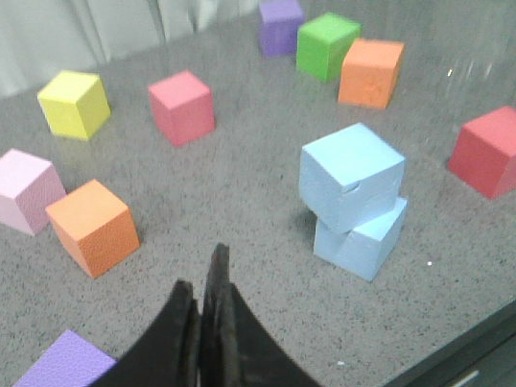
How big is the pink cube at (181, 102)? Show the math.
True size ≈ 8.5 cm
Edges: (171, 77), (196, 138)
Apparent size = √((196 − 171)² + (138 − 77)²) = 66 px
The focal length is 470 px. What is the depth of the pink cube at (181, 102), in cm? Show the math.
Distance = focal length × true size ÷ apparent size = 470 × 8.5 ÷ 66 = 60.5 cm
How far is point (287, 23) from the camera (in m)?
0.708
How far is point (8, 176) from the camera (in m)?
0.510
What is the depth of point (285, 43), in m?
0.734
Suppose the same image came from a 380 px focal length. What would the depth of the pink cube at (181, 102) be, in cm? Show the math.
Distance = focal length × true size ÷ apparent size = 380 × 8.5 ÷ 66 = 48.9 cm
